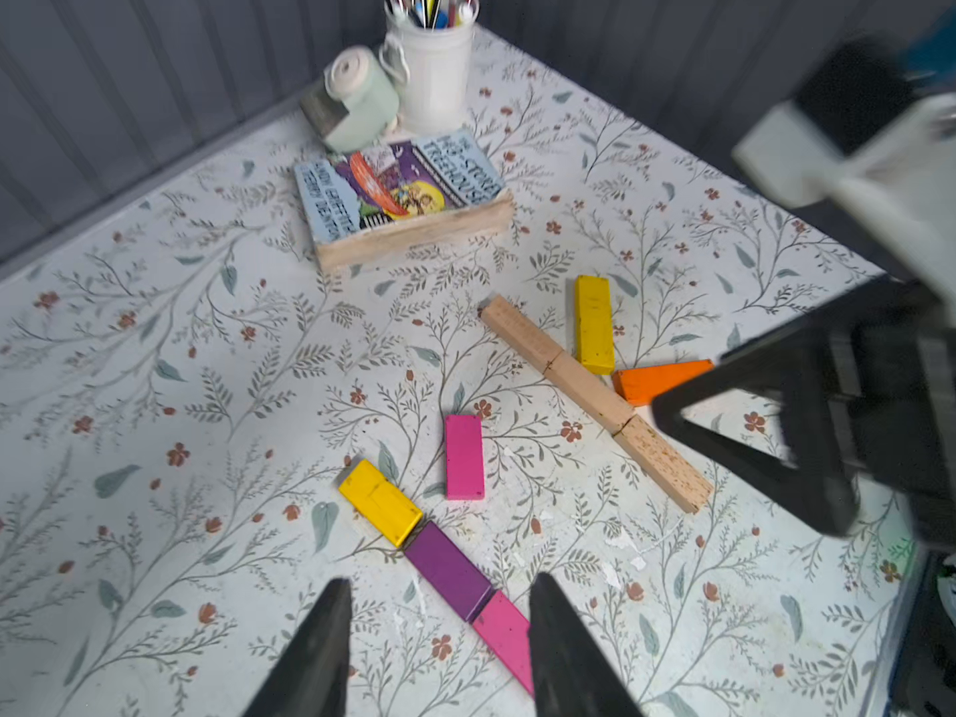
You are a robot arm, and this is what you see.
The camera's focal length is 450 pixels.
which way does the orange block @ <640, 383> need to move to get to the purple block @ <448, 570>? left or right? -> Left
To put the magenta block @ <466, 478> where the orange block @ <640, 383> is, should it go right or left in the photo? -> Right
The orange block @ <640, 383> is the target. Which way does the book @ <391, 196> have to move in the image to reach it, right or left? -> Right
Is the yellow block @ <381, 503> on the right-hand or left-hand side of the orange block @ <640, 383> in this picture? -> Left
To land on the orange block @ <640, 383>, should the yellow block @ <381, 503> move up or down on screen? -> Up
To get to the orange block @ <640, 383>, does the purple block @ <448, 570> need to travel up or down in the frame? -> Up
